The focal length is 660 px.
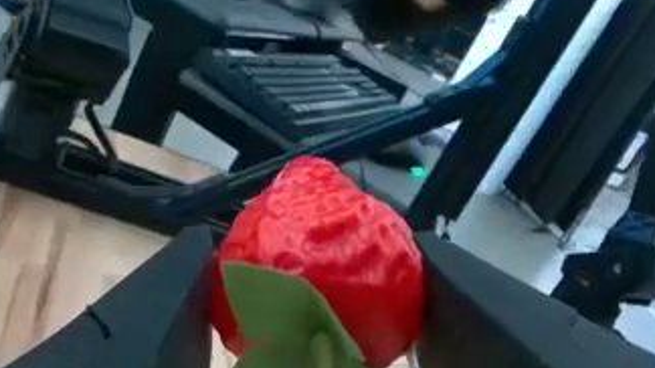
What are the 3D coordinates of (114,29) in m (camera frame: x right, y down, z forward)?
(-0.162, -0.117, 0.474)

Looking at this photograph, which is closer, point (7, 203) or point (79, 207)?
point (7, 203)

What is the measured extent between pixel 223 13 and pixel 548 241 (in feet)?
12.926

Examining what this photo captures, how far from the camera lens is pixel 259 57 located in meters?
0.857

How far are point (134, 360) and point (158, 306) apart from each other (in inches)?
0.49

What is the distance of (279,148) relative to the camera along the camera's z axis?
74.5 centimetres

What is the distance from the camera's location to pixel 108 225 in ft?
1.734

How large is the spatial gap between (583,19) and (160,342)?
56.3cm

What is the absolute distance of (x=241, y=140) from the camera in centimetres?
76.7

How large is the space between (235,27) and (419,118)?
13.09 inches

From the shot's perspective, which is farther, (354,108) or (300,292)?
(354,108)

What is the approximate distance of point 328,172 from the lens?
10.2 cm

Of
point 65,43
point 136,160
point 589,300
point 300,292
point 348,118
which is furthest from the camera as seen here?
point 348,118

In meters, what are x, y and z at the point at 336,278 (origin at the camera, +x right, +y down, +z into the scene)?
(0.001, 0.012, 0.086)

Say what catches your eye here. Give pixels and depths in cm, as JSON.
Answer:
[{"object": "red strawberry", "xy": [324, 255], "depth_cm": 8.7}]

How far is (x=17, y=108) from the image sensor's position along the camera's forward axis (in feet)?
1.614

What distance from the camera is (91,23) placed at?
46.4 centimetres

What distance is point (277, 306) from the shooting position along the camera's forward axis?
0.278 feet
